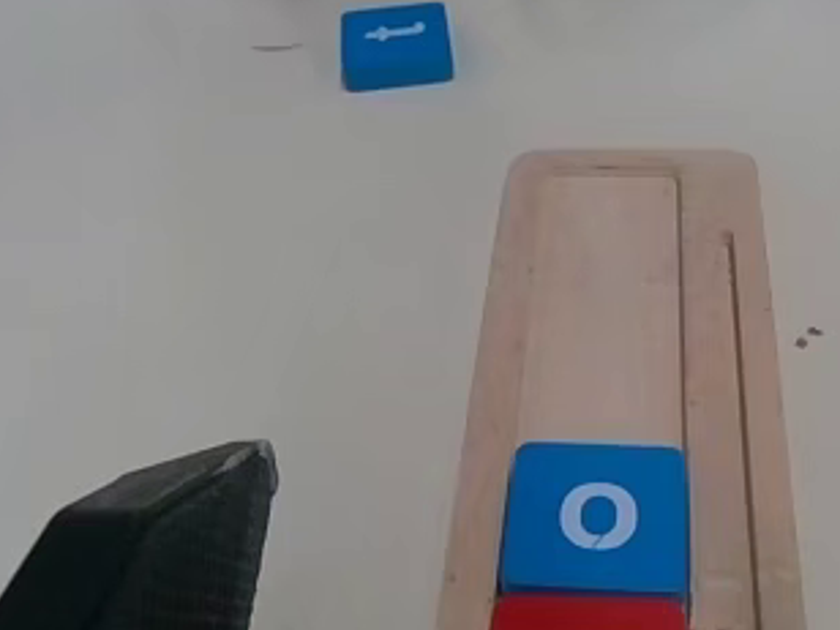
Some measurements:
> Hmm, which would you say is smaller in real life, the pale wooden tray located at (x=628, y=290) or the separate blue tile?
The separate blue tile
> To get to the separate blue tile, what vertical direction in the photo does the pale wooden tray located at (x=628, y=290) need to move in?
Down
> For horizontal centring in the photo, must the pale wooden tray located at (x=628, y=290) travel left or right?
Left
> Which horizontal direction should the separate blue tile be moved so that it is in the centre of the image, not off to one side?
Left
